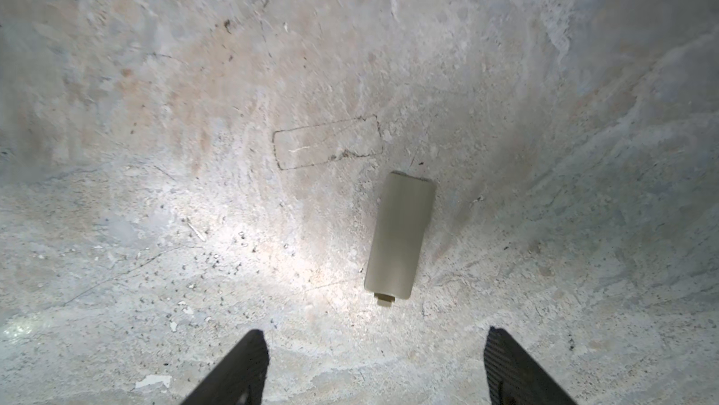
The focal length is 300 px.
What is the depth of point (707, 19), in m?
0.137
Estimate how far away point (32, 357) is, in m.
0.173
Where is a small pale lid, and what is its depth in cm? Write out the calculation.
Position in the image: (399, 237)
Edges: (386, 300), (412, 176)
Size in the image = √((412 - 386)² + (300 - 176)²) = 127 px
Actual size ≈ 6.1 cm
Depth = focal length · actual size / size in the image = 300 · 6.1 / 127 = 14.4 cm
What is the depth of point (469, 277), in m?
0.156
